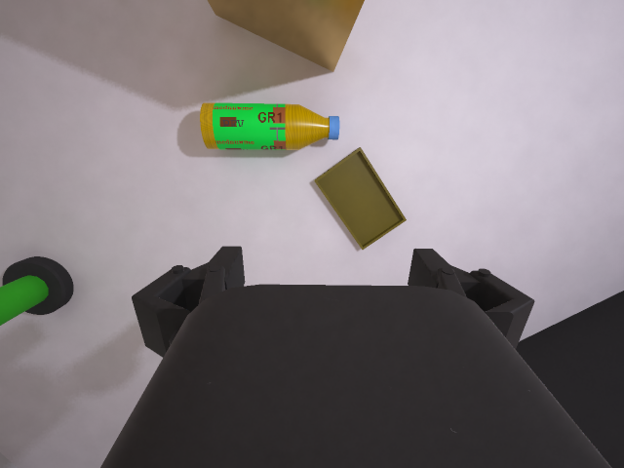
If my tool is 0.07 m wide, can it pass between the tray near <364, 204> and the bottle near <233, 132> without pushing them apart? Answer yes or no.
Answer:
No
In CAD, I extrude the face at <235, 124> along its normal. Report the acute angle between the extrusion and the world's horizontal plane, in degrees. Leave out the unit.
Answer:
89
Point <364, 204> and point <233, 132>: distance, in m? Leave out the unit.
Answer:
0.21
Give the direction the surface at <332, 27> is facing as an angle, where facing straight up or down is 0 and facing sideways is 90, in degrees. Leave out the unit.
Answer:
90
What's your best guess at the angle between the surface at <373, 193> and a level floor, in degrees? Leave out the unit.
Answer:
0
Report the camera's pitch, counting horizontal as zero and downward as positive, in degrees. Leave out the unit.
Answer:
75
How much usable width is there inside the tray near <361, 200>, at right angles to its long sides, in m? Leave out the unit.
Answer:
0.08
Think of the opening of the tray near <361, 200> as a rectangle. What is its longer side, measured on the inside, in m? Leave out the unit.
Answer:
0.13
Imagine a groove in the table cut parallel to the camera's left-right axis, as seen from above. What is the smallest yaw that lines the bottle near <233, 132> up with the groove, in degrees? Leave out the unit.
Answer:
0
